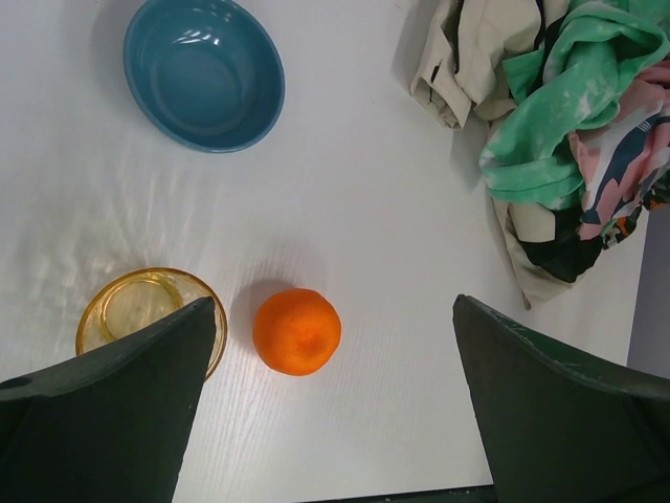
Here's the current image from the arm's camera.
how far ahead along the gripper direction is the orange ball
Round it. 0.09 metres
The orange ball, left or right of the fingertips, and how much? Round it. left by 0.03 metres
